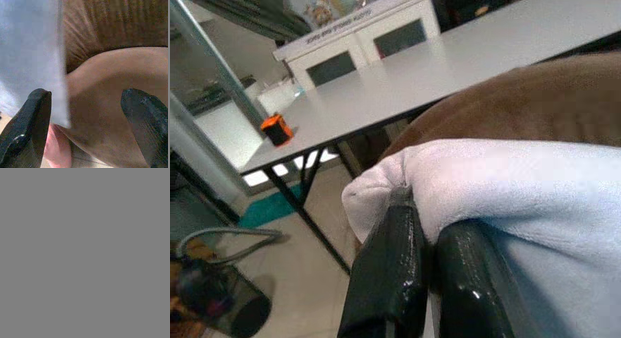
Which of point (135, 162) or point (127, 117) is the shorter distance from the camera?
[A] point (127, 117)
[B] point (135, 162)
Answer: [A]
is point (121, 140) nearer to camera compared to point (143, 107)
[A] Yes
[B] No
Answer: [B]
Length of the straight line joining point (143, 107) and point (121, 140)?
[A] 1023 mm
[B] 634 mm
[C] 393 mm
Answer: [C]
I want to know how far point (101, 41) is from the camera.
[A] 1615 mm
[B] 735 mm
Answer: [B]
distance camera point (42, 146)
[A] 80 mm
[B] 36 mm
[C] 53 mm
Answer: [A]
